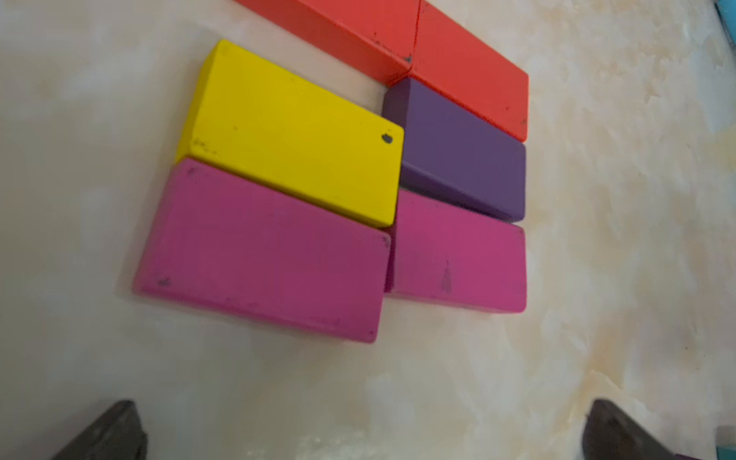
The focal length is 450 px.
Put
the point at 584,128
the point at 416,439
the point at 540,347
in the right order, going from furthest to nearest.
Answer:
the point at 584,128 > the point at 540,347 > the point at 416,439

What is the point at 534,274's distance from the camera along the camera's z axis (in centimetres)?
19.0

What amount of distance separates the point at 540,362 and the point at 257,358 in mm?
117

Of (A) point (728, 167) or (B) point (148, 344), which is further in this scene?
(A) point (728, 167)

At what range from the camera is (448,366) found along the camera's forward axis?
0.157m

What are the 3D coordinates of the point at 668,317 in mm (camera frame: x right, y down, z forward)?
(161, 42, 252)

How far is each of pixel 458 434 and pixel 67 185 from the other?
5.18 inches

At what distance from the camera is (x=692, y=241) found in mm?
286

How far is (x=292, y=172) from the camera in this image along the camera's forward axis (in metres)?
0.114

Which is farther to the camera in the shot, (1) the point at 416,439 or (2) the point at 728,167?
(2) the point at 728,167

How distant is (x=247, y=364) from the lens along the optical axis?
119 millimetres

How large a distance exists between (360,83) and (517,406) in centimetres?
12.2

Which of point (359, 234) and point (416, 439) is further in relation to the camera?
point (416, 439)

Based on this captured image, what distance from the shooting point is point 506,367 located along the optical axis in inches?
6.82

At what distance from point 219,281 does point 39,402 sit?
0.039 m

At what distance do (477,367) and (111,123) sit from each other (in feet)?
0.437

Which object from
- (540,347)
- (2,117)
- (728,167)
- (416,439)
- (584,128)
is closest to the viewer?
(2,117)

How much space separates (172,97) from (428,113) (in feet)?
0.252

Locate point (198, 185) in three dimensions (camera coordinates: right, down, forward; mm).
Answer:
(-38, -10, 101)

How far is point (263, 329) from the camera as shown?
122mm

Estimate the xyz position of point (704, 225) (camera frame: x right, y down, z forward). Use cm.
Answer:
(22.0, -0.4, 30.1)

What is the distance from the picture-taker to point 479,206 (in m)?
0.158

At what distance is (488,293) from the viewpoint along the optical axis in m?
0.151
